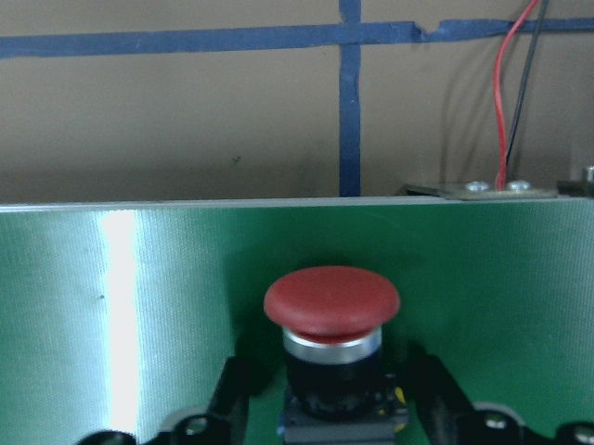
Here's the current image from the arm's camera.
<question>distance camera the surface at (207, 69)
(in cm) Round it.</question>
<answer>21 centimeters from the camera.</answer>
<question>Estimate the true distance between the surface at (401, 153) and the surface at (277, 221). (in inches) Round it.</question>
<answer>4 inches or so.</answer>
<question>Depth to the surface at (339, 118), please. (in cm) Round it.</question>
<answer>Roughly 21 centimeters from the viewpoint.</answer>
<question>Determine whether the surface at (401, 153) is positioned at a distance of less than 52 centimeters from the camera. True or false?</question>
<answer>True.</answer>
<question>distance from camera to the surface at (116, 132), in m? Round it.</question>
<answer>That's 0.21 meters.</answer>
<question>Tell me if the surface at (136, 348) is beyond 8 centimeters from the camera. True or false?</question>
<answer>True.</answer>
